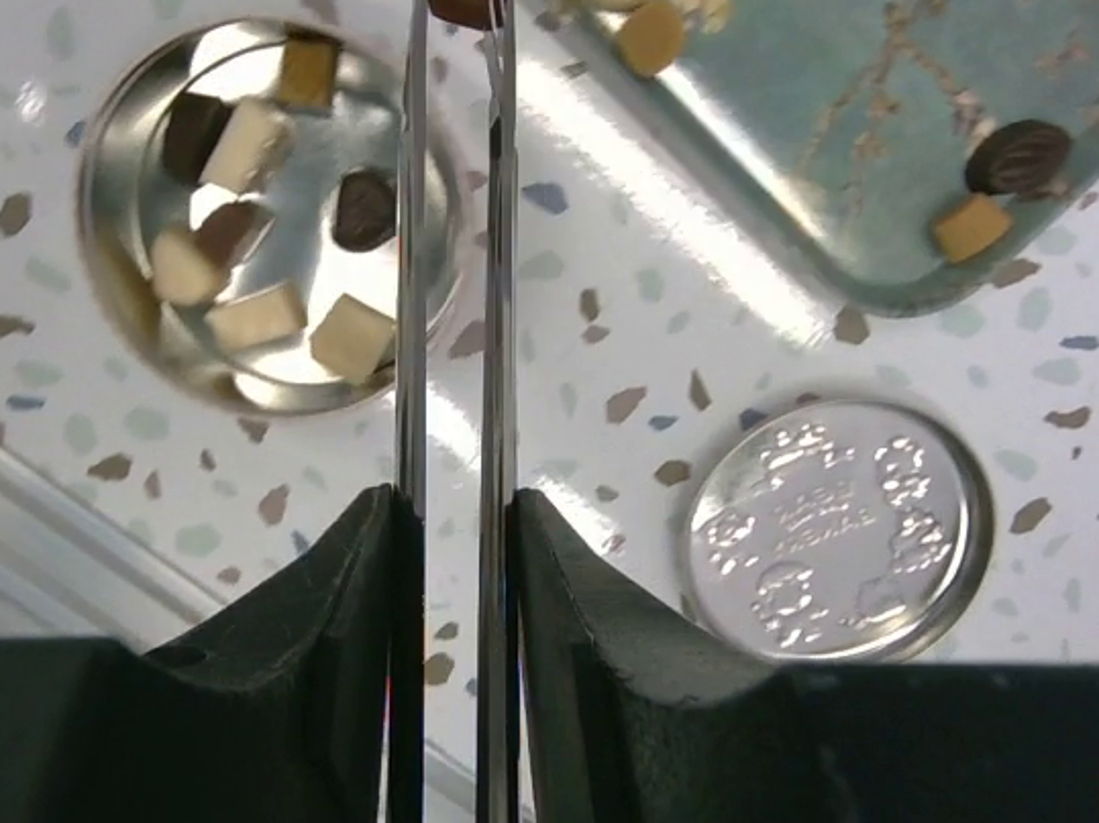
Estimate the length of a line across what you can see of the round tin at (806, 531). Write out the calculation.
Physical size ~ 13.6 cm
Edges: (688, 531), (989, 531)
Size in the image = 989 - 688 = 301 px
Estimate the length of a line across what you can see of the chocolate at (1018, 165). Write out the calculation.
Physical size ~ 2.8 cm
Edges: (1018, 123), (1018, 194)
Size in the image = 194 - 123 = 71 px
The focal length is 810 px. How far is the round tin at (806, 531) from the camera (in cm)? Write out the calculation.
Distance = focal length * physical size / size in the image = 810 * 13.6 / 301 = 36.6 cm
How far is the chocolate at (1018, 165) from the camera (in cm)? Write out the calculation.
Distance = focal length * physical size / size in the image = 810 * 2.8 / 71 = 31.9 cm
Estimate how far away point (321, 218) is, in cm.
32.0
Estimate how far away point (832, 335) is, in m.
0.339
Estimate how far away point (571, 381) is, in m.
0.345
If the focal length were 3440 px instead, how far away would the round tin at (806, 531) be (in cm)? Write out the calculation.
Distance = focal length * physical size / size in the image = 3440 * 13.6 / 301 = 155.4 cm
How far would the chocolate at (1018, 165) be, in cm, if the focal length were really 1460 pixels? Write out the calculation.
Distance = focal length * physical size / size in the image = 1460 * 2.8 / 71 = 57.6 cm
